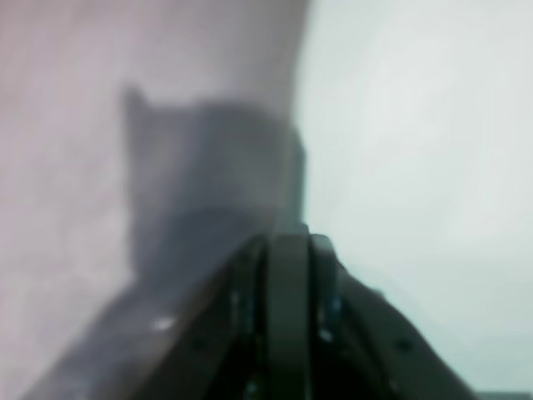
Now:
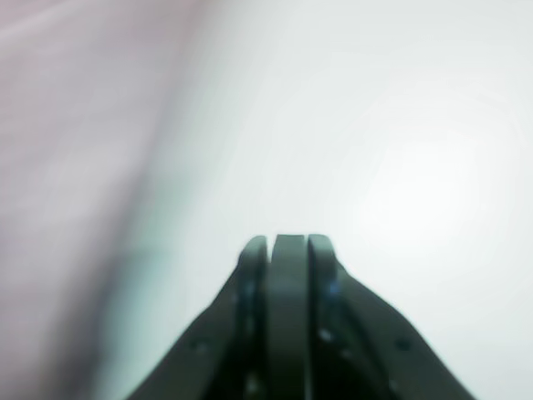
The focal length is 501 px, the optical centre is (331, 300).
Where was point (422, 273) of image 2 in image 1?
out of view
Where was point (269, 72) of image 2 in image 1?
[355, 108]
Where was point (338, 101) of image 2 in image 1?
[438, 183]
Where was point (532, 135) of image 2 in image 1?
out of view
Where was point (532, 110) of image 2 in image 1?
out of view
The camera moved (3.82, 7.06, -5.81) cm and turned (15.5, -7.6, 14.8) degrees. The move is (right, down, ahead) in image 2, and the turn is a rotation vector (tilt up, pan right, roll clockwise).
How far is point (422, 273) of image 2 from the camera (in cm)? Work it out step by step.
Same point in image 1: out of view, so can't triangulate
Depth by eye ~ 19.2 cm
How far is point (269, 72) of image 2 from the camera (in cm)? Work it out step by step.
Same point in image 1: (355, 108)
Lens distortion: small
Without the rotation = (355, 108) rotated by (-15.5, 7.6, -14.8) degrees = (388, 242)
Shift in y = 242 - 72 = 170 px
Pixels from centre = 242 - 300 = -58 px
Depth = (focal length * move down - pixels from centre * move ahead) / shift = (501 * 7.06 - (-58) * (-5.81)) / 170 = (3537.06 - 336.98) / 170 = 3200.08 / 170 = 18.8 cm
